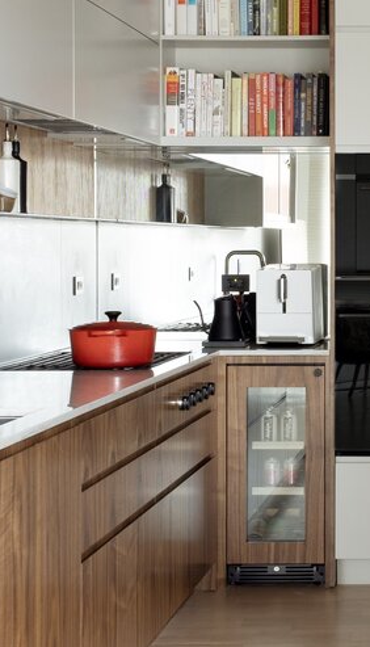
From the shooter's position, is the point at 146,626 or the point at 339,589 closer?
the point at 146,626

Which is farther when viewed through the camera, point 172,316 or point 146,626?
point 172,316

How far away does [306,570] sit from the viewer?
534 centimetres

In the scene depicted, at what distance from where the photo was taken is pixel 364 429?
5.30 meters

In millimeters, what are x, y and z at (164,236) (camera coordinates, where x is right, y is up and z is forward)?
(-90, 382, 6194)

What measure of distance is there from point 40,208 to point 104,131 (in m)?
0.34

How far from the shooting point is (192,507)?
15.6 feet

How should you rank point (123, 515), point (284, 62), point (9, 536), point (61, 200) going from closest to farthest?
1. point (9, 536)
2. point (123, 515)
3. point (61, 200)
4. point (284, 62)

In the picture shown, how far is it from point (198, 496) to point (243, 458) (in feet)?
1.52

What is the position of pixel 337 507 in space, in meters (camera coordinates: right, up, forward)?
(0.58, -0.69, 5.30)

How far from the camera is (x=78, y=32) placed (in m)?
4.15

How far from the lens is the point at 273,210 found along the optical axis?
6142mm

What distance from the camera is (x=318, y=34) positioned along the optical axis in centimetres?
543

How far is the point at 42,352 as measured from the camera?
15.8 feet

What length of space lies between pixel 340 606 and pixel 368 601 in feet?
0.44

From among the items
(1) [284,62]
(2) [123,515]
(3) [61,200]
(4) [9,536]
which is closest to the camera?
(4) [9,536]

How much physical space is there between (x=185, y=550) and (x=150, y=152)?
1796 millimetres

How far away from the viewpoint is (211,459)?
5.19 m

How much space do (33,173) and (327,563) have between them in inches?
73.8

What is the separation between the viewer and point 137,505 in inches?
154

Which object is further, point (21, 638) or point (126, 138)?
point (126, 138)

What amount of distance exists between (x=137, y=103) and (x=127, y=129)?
20 centimetres

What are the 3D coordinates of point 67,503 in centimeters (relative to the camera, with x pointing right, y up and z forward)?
(-27, -41, 319)
